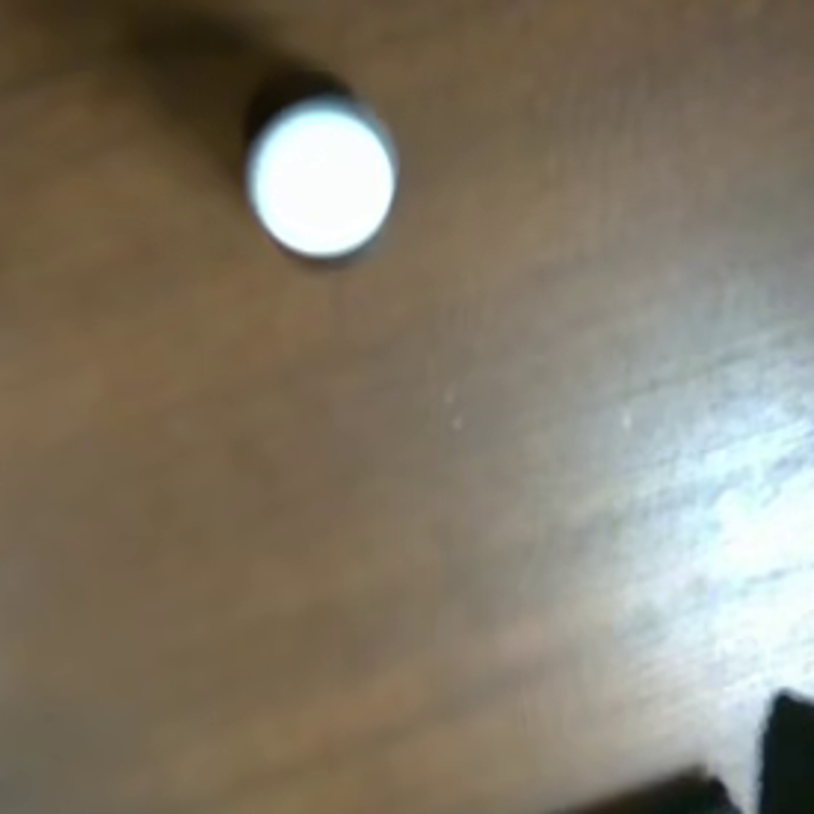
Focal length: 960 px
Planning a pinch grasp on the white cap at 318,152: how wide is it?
1.2 inches or so.
